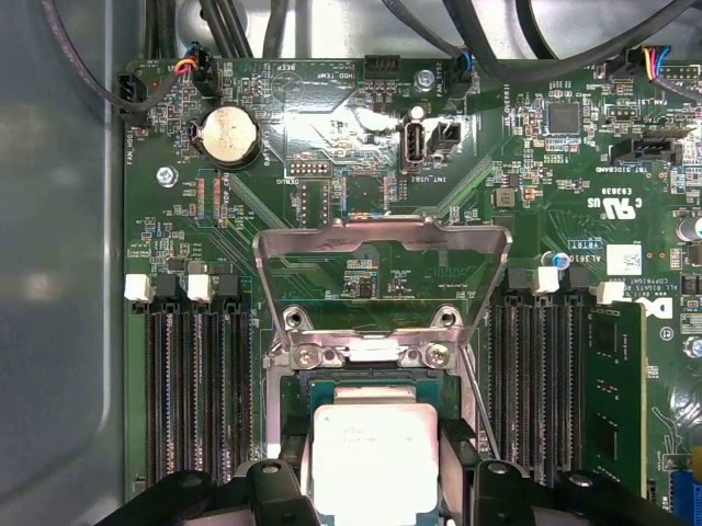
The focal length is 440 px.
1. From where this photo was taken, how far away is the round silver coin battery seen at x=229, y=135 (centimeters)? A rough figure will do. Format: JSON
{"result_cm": 15}
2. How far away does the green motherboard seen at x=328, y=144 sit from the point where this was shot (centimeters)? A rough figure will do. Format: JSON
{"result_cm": 16}
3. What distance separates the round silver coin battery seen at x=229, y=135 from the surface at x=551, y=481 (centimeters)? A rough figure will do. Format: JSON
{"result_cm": 17}
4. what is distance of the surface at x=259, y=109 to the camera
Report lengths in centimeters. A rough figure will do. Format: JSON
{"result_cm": 16}
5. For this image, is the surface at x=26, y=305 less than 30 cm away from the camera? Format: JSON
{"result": true}
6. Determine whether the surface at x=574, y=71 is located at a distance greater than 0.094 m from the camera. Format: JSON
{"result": true}
